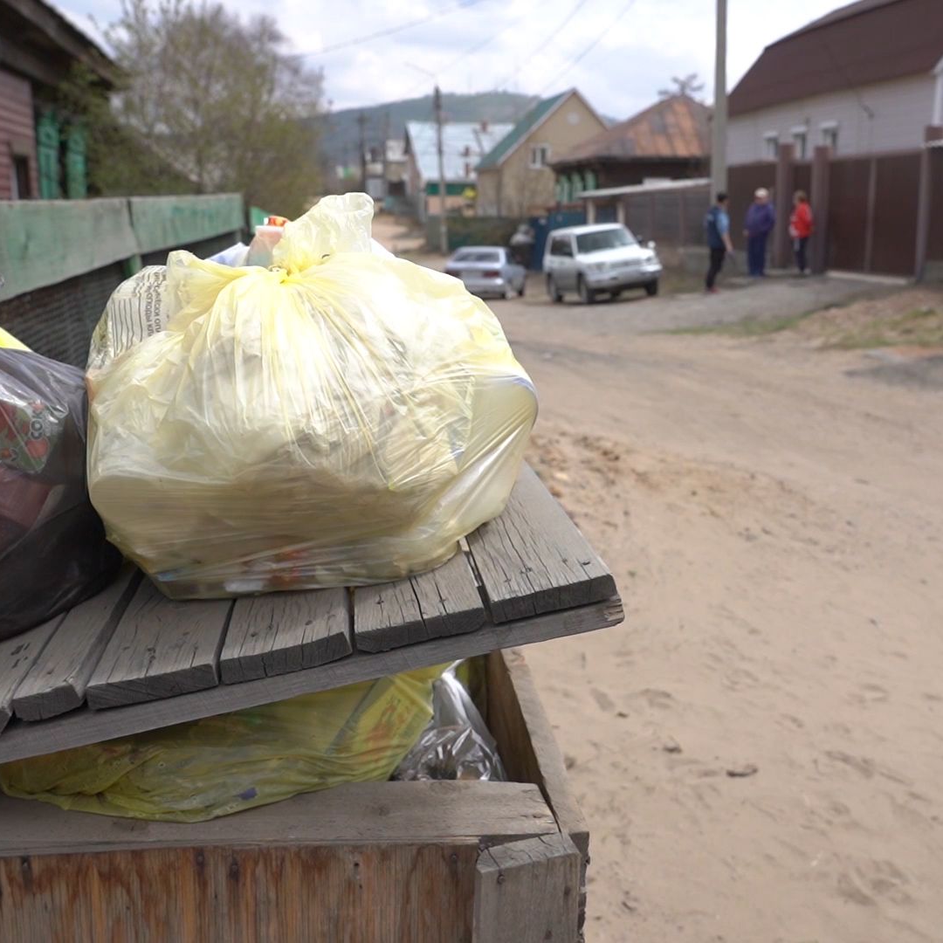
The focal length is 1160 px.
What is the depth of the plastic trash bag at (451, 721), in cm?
243.2
